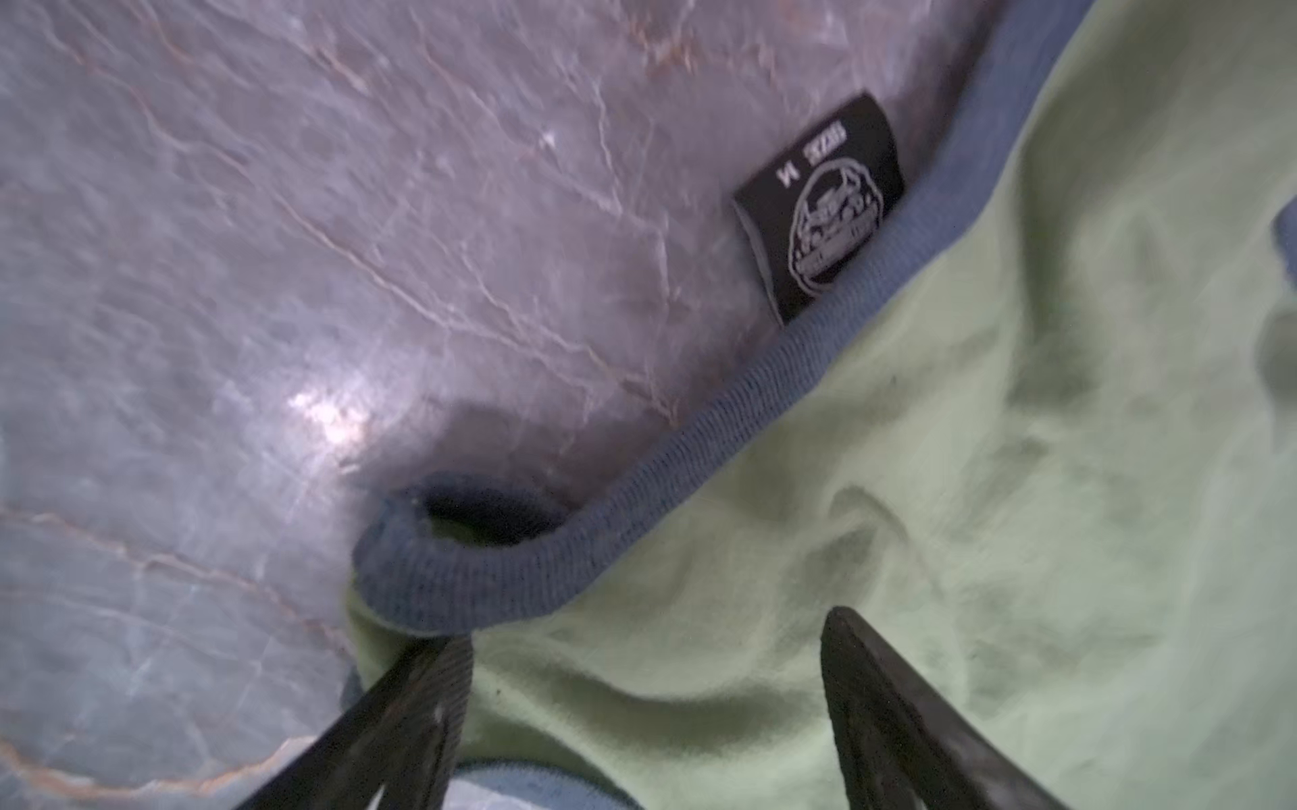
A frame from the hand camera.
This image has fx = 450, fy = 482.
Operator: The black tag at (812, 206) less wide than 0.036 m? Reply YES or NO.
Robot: YES
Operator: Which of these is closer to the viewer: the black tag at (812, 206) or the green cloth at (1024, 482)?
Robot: the black tag
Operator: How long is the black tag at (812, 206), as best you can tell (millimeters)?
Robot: 38 mm
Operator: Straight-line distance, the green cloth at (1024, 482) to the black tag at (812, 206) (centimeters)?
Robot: 9.4 cm
